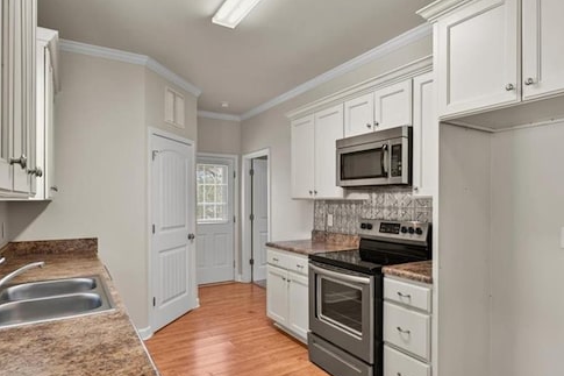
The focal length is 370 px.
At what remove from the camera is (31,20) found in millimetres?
1199

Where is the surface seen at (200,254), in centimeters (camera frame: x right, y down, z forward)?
(-123, 101, 557)

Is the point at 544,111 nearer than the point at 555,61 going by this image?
No

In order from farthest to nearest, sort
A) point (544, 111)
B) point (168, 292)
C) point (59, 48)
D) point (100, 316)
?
1. point (168, 292)
2. point (59, 48)
3. point (544, 111)
4. point (100, 316)

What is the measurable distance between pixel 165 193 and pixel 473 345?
10.2ft

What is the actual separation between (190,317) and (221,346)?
985 millimetres

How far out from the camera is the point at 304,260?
317 cm

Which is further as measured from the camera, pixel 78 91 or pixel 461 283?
pixel 78 91

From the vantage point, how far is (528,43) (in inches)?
65.3

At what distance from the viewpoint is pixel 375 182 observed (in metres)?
2.78

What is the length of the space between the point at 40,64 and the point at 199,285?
13.5 feet

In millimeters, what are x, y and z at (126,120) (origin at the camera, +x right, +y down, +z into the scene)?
(-1475, -635, 3564)

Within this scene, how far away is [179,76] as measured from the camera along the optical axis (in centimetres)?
411

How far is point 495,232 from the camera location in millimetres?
2323

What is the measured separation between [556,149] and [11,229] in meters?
3.95

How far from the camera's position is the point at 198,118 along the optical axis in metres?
5.57

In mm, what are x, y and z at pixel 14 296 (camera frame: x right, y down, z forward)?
(-1350, 550, 1890)

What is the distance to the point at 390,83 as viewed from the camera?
8.95ft

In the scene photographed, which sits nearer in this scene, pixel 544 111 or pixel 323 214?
pixel 544 111

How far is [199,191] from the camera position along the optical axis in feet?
18.5

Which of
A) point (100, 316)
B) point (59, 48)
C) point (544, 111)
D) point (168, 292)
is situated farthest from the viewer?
point (168, 292)

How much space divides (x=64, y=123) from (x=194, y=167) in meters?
1.47

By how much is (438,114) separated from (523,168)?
67 centimetres
